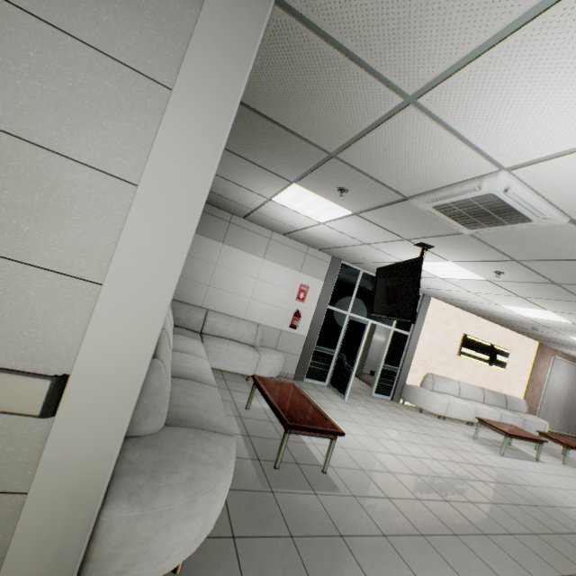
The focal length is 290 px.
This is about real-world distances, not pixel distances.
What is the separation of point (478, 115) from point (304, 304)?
18.8ft

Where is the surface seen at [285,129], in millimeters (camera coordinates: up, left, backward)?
(1452, 21, -2633)

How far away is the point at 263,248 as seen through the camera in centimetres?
678

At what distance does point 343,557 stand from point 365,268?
20.3ft

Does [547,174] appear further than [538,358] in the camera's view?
No

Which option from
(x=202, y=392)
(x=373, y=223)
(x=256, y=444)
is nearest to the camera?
(x=202, y=392)

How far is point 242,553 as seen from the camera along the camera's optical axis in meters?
2.06

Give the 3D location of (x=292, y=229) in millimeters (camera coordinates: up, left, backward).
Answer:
(1233, -86, -6117)

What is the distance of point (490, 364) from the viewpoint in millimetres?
9742

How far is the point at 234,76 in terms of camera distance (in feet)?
4.72

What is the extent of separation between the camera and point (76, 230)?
127cm

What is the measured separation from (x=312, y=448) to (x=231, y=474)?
7.28ft

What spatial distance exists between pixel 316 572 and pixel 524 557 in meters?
2.64

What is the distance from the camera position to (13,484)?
126 cm

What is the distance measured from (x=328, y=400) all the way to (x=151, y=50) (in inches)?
253

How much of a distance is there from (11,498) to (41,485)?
133mm

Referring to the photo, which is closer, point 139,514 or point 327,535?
point 139,514

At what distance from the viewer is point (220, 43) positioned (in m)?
1.40

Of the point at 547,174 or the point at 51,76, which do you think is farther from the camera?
the point at 547,174

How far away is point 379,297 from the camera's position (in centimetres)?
488

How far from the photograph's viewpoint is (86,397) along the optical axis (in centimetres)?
131

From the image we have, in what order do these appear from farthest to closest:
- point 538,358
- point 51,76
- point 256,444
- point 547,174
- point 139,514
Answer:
point 538,358 > point 256,444 > point 547,174 > point 139,514 > point 51,76

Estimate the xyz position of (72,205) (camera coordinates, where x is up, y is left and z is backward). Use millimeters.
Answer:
(361, 944, -1262)
